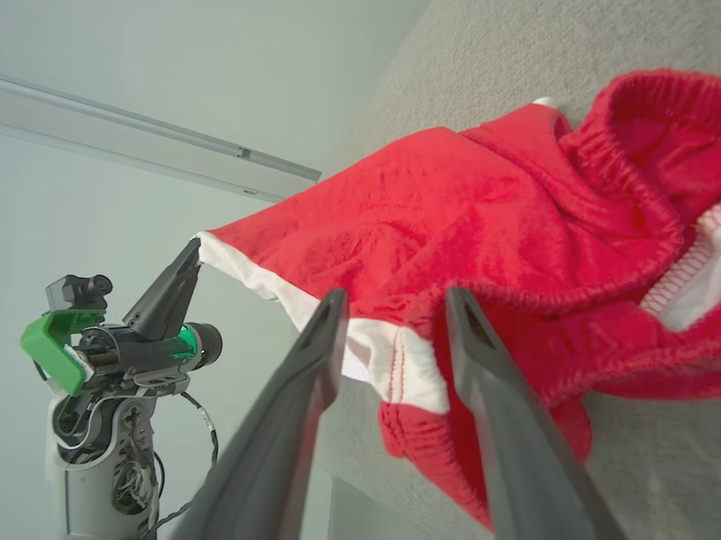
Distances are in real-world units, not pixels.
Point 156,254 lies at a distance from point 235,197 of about 26.7 centimeters.
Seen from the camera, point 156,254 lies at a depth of 98.1 centimeters.
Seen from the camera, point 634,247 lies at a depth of 10.9 centimeters.
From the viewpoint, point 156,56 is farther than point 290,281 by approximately 56.6 centimeters.
